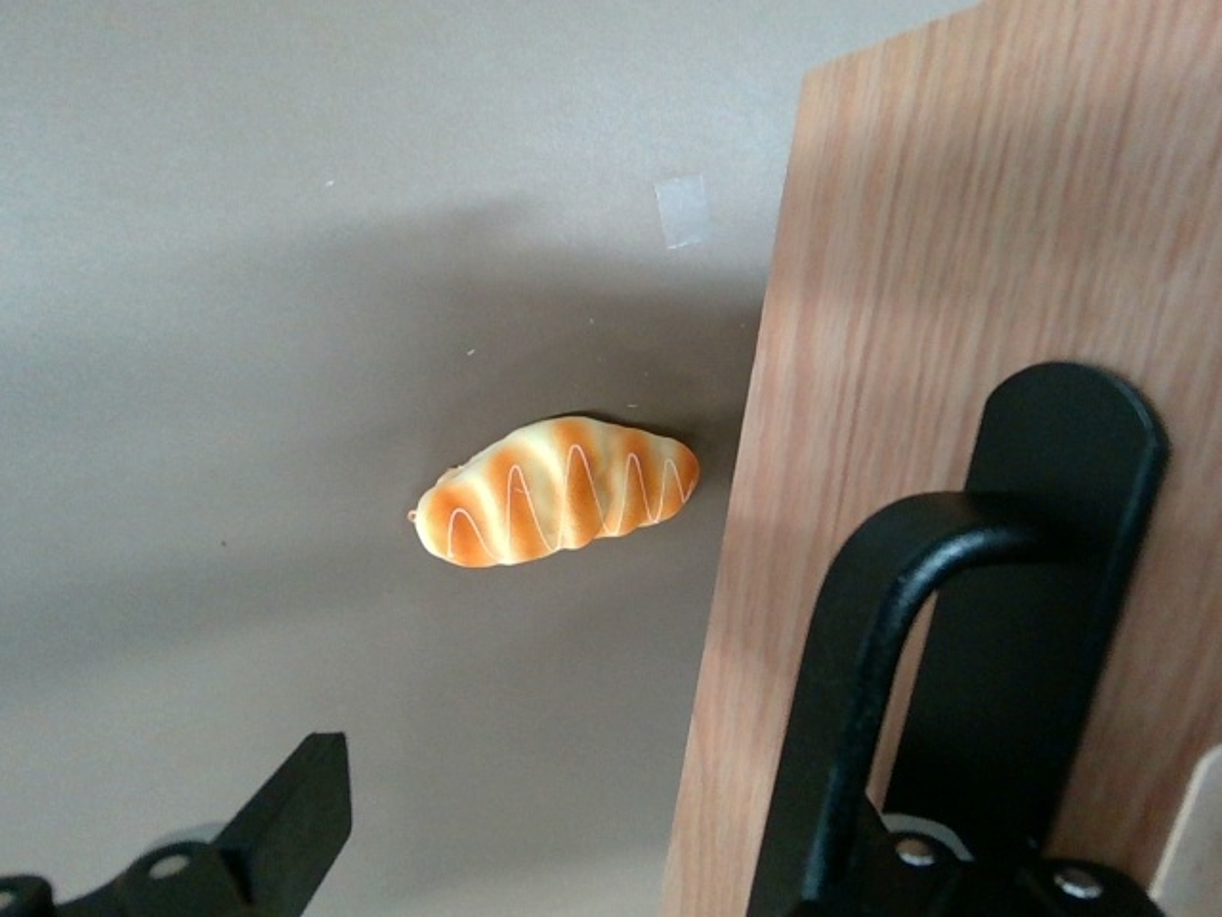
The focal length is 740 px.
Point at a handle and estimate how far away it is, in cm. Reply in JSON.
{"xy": [898, 629], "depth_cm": 10.4}
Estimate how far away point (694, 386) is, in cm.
37.4
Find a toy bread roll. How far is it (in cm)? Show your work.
Position in the image: (556, 491)
Edge pixels: (413, 525), (687, 449)
Size in pixels = √((687 - 413)² + (525 - 449)²) = 284 px
Real size ≈ 13.3 cm
Distance = focal length × real size / size in pixels = 740 × 13.3 / 284 = 34.7 cm
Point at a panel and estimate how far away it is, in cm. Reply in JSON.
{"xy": [919, 247], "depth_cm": 13.6}
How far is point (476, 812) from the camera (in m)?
0.404
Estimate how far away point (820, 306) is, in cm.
15.9
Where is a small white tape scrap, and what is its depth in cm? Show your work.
Position in the image: (680, 211)
Edge pixels: (678, 177), (690, 245)
Size in pixels = √((690 - 678)² + (245 - 177)²) = 69 px
Real size ≈ 3.1 cm
Distance = focal length × real size / size in pixels = 740 × 3.1 / 69 = 33.2 cm
